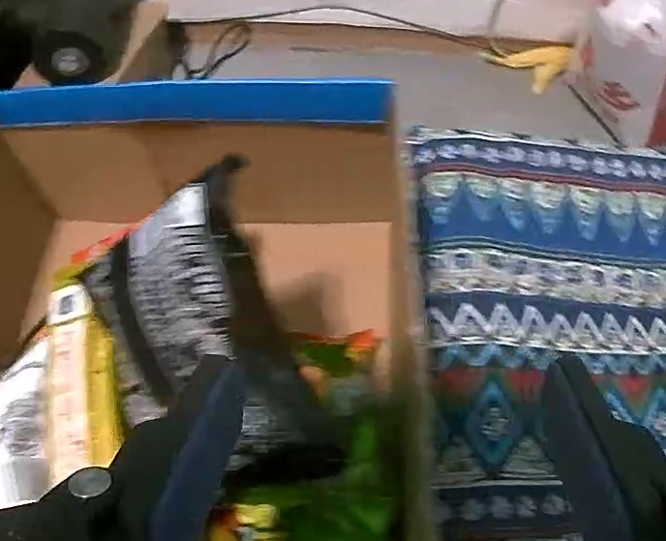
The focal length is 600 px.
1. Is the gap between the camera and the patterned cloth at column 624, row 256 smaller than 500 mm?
yes
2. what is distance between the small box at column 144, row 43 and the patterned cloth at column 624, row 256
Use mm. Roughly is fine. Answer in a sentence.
The Euclidean distance from the small box at column 144, row 43 to the patterned cloth at column 624, row 256 measures 765 mm.
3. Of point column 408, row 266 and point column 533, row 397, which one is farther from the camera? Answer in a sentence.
From the camera's viewpoint, the farther of point column 533, row 397 and point column 408, row 266 is point column 533, row 397.
